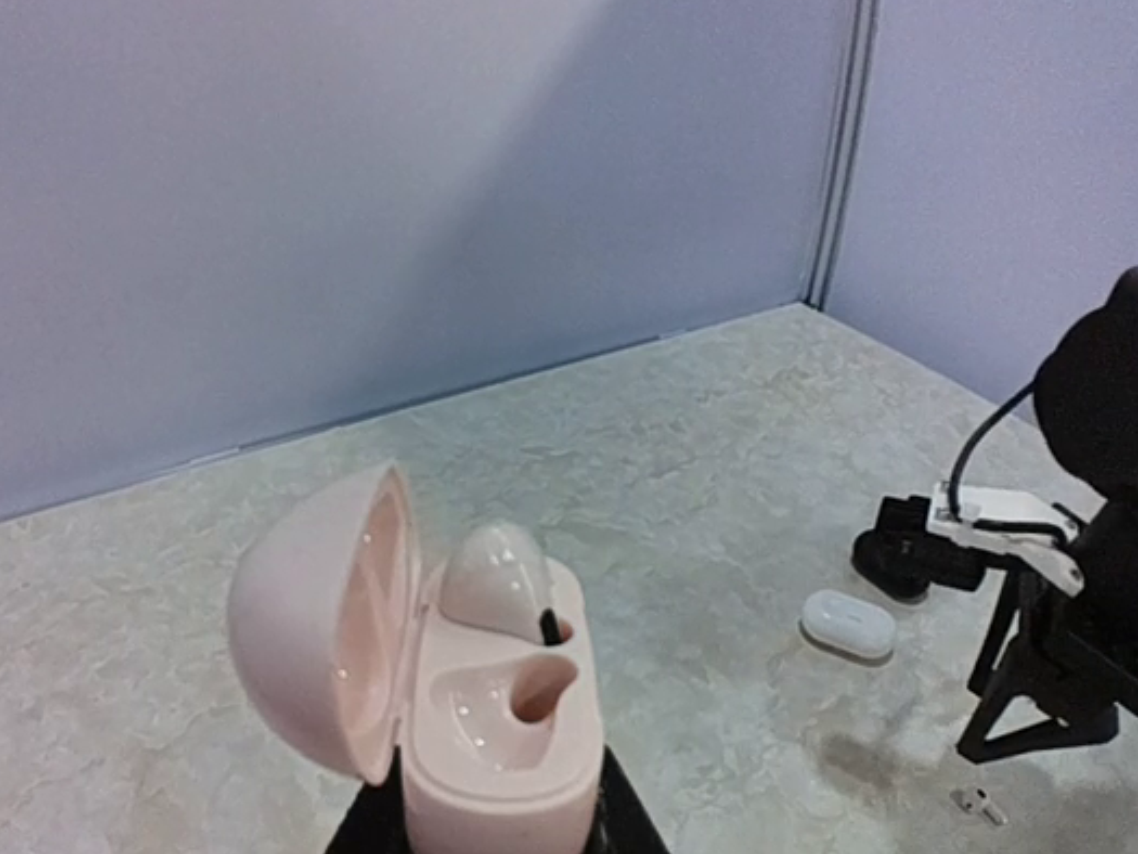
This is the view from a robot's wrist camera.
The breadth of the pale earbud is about 0.5 in.
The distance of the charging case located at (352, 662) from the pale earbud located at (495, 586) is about 0.8 in.
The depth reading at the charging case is 2.7 in.
